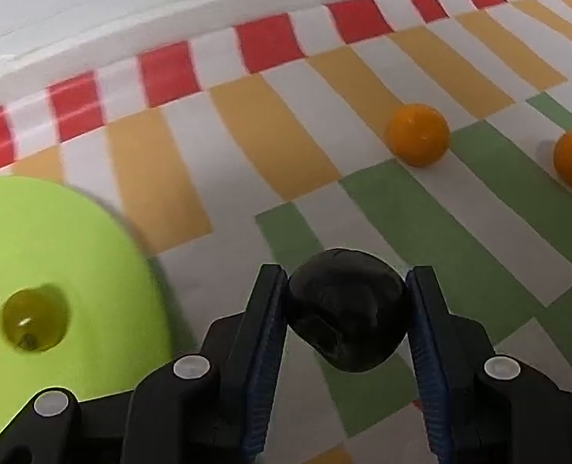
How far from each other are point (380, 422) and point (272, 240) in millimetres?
97

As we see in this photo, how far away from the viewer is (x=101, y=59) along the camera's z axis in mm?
278

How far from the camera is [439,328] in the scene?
0.310ft

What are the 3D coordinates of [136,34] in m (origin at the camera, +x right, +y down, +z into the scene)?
(-0.100, -0.123, 0.278)

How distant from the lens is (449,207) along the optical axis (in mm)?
230

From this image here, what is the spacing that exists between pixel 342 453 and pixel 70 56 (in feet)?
0.876

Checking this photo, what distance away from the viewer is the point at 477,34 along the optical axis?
32.7 cm

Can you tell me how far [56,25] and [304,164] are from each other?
185mm

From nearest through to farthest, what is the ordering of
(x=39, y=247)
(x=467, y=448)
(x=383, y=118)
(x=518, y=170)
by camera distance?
(x=467, y=448) → (x=39, y=247) → (x=518, y=170) → (x=383, y=118)

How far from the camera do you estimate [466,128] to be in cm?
26.4

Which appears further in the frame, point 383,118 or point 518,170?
point 383,118

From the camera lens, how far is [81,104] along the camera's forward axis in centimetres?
27.9

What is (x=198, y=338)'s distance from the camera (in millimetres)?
198

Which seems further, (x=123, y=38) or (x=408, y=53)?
(x=408, y=53)

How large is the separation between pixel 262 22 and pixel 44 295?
9.10 inches

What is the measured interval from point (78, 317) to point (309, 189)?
0.130 m

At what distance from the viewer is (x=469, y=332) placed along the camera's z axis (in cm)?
9.5

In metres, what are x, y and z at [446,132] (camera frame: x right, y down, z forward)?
(0.084, -0.052, 0.236)

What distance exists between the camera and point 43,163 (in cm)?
26.3

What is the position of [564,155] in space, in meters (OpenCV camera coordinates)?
(0.150, -0.038, 0.224)

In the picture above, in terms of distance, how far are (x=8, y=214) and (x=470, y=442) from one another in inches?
9.23

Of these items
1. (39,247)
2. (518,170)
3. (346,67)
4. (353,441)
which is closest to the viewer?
(353,441)
